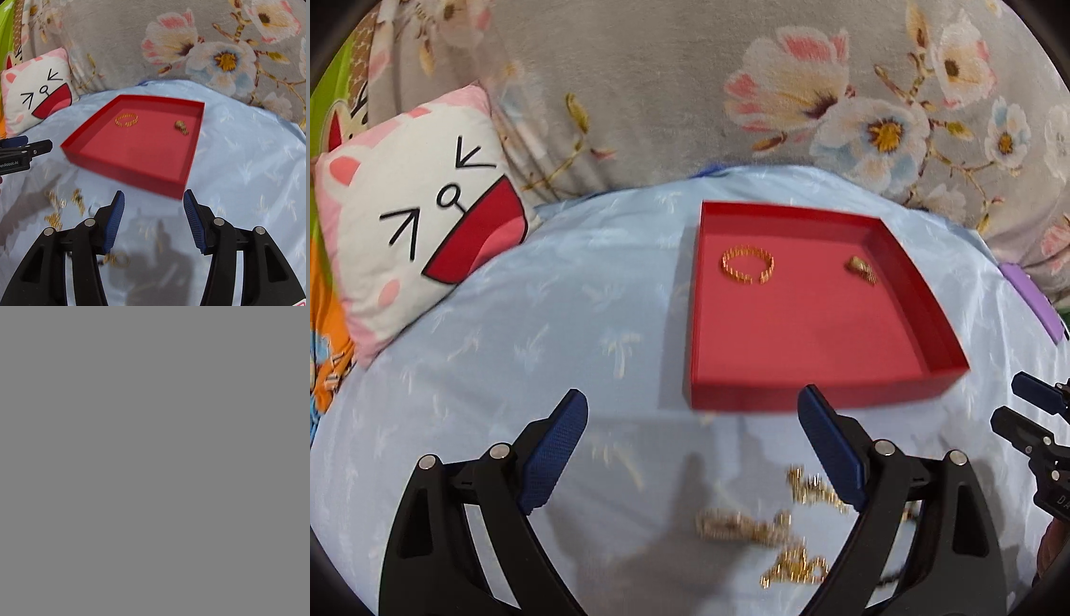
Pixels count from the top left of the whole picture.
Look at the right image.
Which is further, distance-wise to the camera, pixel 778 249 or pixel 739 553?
pixel 778 249

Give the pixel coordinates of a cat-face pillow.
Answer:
[414, 237]

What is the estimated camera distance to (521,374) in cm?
22.1

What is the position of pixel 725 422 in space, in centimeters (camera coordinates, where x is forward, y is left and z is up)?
(19.8, -2.6, -8.2)

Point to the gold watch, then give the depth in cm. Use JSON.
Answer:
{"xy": [861, 269], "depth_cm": 30.1}

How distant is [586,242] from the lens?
0.341 meters

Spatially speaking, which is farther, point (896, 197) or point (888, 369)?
point (896, 197)

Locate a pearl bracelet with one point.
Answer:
[747,526]

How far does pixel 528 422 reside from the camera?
0.188m

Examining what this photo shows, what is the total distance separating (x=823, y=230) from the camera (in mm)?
343

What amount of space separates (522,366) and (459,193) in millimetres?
256

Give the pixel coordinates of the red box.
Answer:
(828, 396)

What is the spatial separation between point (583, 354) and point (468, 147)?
13.57 inches

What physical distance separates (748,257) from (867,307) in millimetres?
149

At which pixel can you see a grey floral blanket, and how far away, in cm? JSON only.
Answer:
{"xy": [738, 85], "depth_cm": 30.9}

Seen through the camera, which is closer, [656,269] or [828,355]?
[828,355]

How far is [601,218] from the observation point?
380mm

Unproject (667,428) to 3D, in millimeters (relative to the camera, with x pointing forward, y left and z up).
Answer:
(194, 16, -86)

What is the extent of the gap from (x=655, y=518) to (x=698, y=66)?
473mm

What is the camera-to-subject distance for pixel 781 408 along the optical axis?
0.192 metres

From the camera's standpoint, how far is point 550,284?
1.020 feet

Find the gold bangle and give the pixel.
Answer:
(747, 265)

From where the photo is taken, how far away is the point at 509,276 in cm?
31.6
